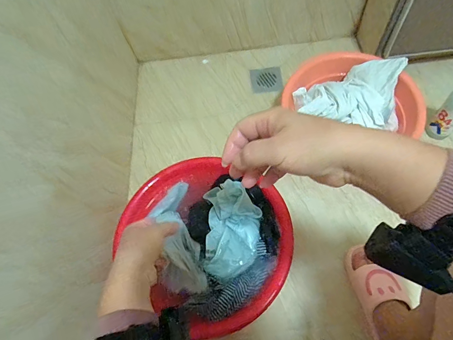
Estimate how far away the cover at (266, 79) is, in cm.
97.5
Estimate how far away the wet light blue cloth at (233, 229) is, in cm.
63.8
